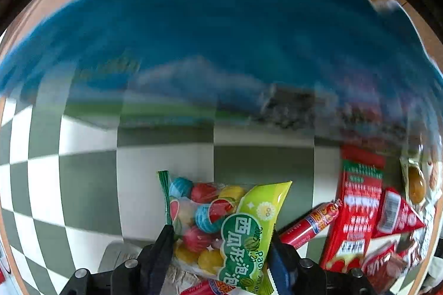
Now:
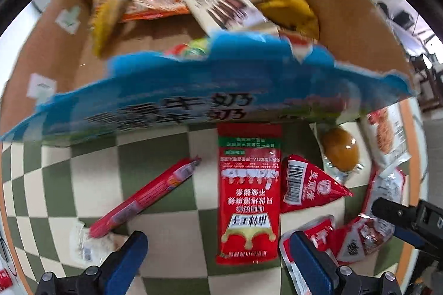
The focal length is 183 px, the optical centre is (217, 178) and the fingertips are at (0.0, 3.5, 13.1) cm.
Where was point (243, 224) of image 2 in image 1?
[348, 250]
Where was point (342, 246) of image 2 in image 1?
[401, 267]
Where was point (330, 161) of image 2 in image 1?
[409, 195]
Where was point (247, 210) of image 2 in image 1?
[354, 237]
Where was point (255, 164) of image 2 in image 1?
[367, 193]
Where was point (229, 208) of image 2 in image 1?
[343, 234]
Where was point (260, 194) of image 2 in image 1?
[365, 221]
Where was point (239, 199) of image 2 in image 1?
[351, 226]
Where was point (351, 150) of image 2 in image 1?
[423, 187]
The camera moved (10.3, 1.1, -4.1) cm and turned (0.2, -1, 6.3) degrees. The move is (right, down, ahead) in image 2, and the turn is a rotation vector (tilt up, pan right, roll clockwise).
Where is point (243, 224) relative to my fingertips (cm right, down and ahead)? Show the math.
Same point in image 1: (348, 250)
Lens distortion: too large to triangulate
Depth ≈ 16.1 cm
Right of the camera ≈ 2.4 cm
Down from the camera ≈ 4.2 cm
Offset = (right, down, depth) - fingertips = (2.4, 4.2, 16.1) - (0.0, 3.5, 13.1) = (2.4, 0.7, 3.0) cm
If I closed now, would that point be between the fingertips? no
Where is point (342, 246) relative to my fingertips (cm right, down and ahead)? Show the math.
Same point in image 1: (401, 267)
Lens distortion: too large to triangulate
Depth ≈ 15.3 cm
Right of the camera ≈ 13.4 cm
Down from the camera ≈ 7.3 cm
Offset = (right, down, depth) - fingertips = (13.4, 7.3, 15.3) - (0.0, 3.5, 13.1) = (13.4, 3.8, 2.2) cm
If I closed now, would that point be between the fingertips? no
